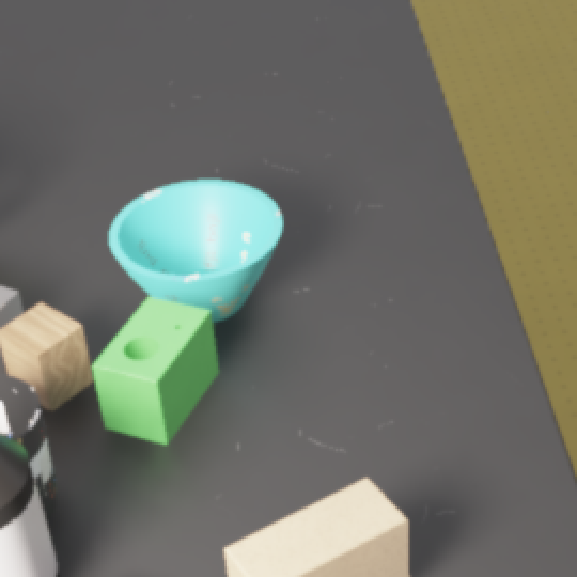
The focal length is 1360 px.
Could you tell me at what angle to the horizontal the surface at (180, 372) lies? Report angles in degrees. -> Around 89°
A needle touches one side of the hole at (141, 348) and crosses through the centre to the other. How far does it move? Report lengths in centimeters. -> Around 1.9 centimeters
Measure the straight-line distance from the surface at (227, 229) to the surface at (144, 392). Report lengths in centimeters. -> Around 15.6 centimeters
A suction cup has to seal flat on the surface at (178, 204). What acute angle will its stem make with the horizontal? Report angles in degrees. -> Around 23°
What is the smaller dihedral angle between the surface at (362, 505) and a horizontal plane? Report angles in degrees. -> Around 0°
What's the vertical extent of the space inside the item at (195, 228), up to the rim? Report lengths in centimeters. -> Around 4.6 centimeters
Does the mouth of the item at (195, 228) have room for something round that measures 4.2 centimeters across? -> Yes
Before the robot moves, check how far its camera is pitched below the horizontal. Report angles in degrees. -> Around 37°
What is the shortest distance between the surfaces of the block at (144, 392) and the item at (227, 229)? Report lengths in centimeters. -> Around 1.0 centimeters
